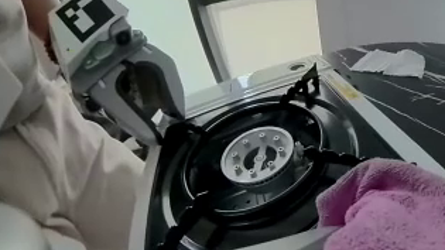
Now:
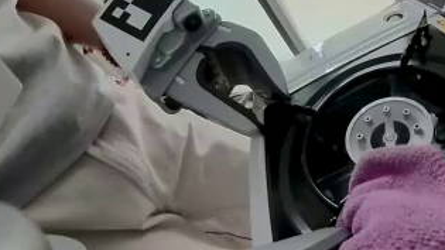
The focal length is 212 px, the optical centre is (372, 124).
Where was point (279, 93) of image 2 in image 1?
[176, 113]
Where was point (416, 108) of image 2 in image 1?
[284, 135]
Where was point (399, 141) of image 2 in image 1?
[265, 161]
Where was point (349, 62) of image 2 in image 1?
[247, 98]
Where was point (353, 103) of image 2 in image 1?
[237, 129]
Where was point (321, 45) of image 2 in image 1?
[230, 82]
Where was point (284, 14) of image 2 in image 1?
[219, 52]
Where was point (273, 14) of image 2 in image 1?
[208, 49]
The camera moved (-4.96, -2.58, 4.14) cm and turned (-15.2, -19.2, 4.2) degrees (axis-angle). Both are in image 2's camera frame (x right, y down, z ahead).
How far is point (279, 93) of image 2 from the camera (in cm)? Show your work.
In image 1: (176, 113)
Lens distortion: too large to triangulate
Estimated depth ~ 19.7 cm
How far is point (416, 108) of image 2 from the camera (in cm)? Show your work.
In image 1: (284, 135)
Lens distortion: small
Without the rotation = (284, 135) rotated by (15.2, 19.2, -4.2) degrees = (358, 82)
Parallax in x = 358 - 416 = -58 px
Pixels from centre = 358 - 372 = -14 px
Depth = (focal length * move right - pixels from centre * move ahead) / parallax = (212 * (-4.96) - (-14) * 4.14) / (-58) = (-1051.52 - (-57.96)) / (-58) = -993.56 / (-58) = 17.1 cm
